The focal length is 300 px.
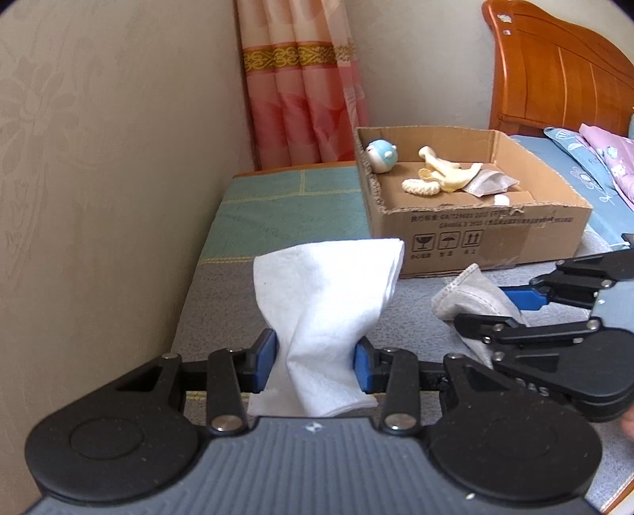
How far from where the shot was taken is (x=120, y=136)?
0.648 feet

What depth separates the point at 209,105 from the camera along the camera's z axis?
0.41m

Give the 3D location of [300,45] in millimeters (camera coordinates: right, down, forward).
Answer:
(-32, -543, 579)

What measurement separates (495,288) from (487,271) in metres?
0.09

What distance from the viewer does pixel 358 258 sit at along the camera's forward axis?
144 mm

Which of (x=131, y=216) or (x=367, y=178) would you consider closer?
(x=131, y=216)

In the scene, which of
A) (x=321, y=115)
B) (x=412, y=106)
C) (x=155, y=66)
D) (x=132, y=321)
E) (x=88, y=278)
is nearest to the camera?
(x=88, y=278)

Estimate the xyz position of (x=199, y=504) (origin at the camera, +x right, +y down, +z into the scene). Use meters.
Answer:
(-0.020, 0.041, 0.036)

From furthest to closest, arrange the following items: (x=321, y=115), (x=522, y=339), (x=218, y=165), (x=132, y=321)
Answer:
(x=321, y=115), (x=218, y=165), (x=132, y=321), (x=522, y=339)

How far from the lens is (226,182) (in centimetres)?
49.1

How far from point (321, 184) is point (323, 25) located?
502mm

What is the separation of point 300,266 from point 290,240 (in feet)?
0.59

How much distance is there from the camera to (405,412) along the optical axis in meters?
0.06

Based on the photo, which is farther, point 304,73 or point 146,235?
point 304,73

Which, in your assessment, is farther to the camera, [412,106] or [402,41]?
[412,106]

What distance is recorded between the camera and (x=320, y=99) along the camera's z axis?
676 millimetres

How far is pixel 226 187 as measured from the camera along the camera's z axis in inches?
19.15

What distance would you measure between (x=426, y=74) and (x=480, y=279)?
44.51 inches

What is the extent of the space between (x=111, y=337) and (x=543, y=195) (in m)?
0.50

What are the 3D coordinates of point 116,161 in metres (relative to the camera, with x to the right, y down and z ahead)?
(-0.166, -0.088, 0.197)

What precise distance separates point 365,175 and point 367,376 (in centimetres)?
23.2

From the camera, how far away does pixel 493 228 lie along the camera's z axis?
0.757 ft

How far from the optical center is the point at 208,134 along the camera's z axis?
412 mm
